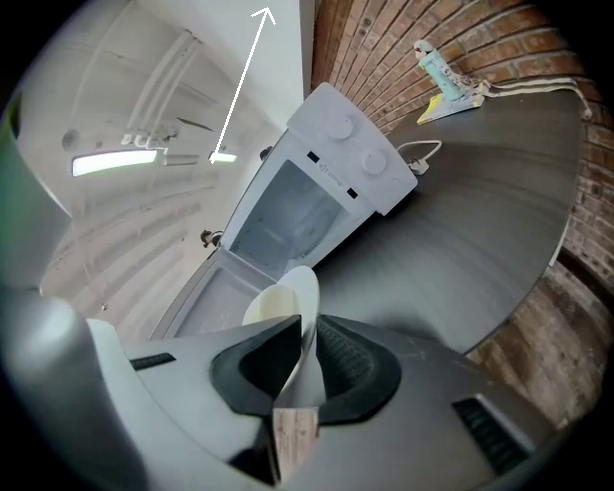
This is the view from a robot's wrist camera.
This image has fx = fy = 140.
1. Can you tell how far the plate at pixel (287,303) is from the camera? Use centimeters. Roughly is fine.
about 14 centimeters
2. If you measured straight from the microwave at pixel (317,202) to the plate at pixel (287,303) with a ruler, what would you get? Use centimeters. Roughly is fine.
about 47 centimeters
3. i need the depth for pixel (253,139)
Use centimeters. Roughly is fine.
about 367 centimeters
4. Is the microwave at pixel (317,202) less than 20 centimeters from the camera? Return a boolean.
false
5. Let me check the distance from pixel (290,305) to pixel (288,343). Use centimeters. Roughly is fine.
about 5 centimeters
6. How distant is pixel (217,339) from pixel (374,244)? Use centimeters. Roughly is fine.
about 27 centimeters
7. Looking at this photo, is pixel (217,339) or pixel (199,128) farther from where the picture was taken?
pixel (199,128)
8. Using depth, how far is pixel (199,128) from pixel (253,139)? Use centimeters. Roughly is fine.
about 240 centimeters
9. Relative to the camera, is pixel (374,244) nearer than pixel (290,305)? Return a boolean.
false
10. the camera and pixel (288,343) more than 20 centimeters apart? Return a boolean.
false
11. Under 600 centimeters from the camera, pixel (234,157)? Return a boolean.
true
